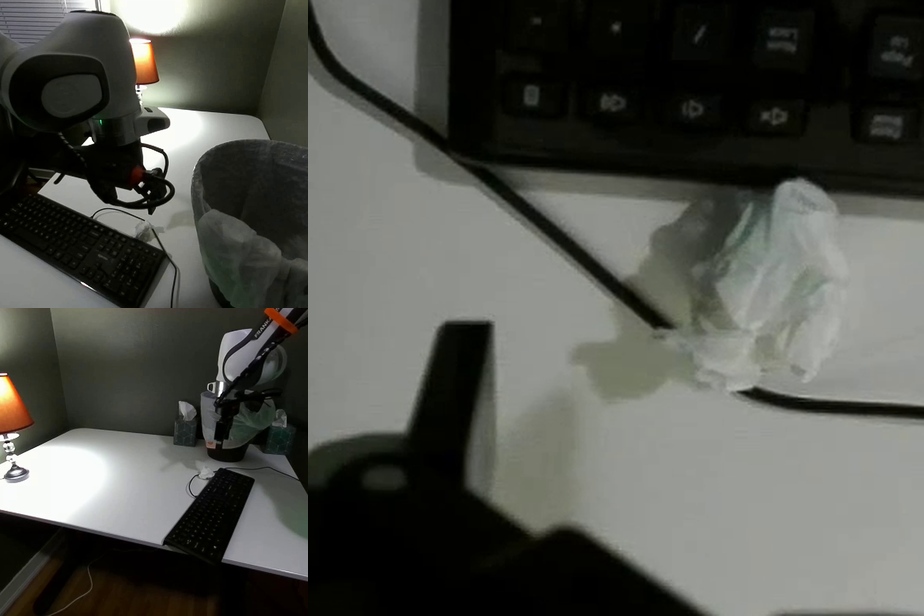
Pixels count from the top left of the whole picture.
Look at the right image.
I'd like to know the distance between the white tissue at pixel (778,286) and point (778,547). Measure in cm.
11.1
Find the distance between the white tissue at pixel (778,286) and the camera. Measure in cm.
27.2
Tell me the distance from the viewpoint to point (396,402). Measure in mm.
337
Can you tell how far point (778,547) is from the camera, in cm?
35.1
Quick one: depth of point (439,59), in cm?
29.1
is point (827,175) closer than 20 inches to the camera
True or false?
True
